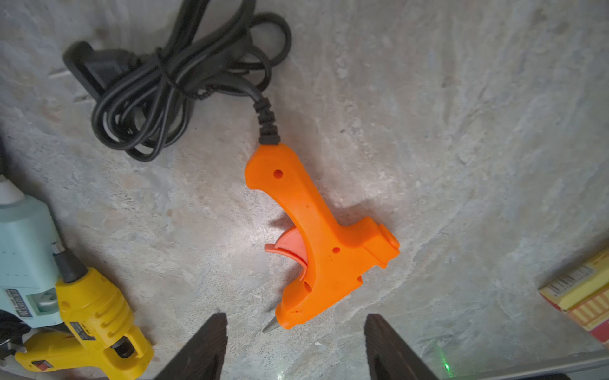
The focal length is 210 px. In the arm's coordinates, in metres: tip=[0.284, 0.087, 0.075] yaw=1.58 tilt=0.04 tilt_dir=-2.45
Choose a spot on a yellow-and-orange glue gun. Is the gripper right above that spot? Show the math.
Yellow-and-orange glue gun: pixel (335, 251)
Going straight down, the gripper lands at: (298, 248)
Error right in the picture ≈ 0.023 m
Error up in the picture ≈ 0.004 m
Picture right, in the arm's axes = (cos(yaw), sin(yaw)) = (cos(1.58), sin(1.58)) = (-0.009, 1.000)
Picture up, in the arm's axes = (-sin(yaw), cos(yaw)) = (-1.000, -0.009)
Move = error right × picture right + error up × picture up = 0.023 × (-0.009, 1.000) + 0.004 × (-1.000, -0.009) = (-0.004, 0.023) m
New position = tip + move = (0.284, 0.087) + (-0.004, 0.023) = (0.280, 0.110) m
Length of the move = √((-0.004)² + 0.023²) = 0.023 m
Lined up (within 0.02 m)? 0.023 ≥ 0.02, so no
